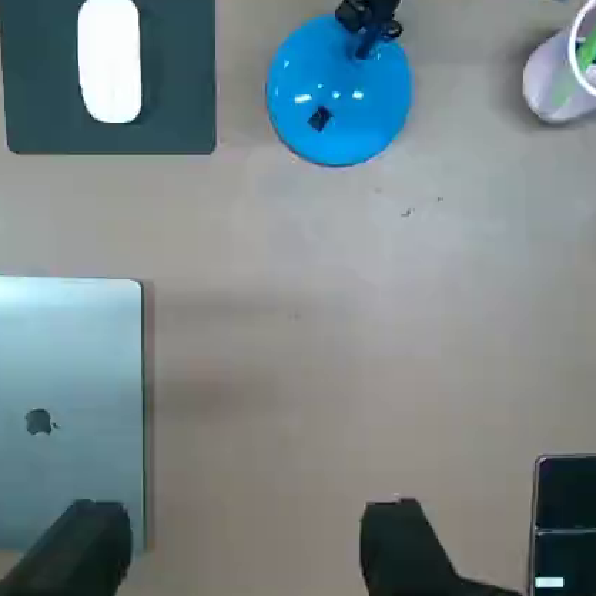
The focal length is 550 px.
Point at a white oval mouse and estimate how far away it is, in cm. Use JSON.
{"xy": [109, 19], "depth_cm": 50.2}
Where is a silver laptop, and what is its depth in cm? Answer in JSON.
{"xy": [42, 354], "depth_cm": 57.2}
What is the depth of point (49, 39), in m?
0.529
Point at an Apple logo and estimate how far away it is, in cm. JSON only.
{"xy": [39, 422], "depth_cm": 58.3}
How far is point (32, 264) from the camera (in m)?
0.563
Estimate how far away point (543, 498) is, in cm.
59.2
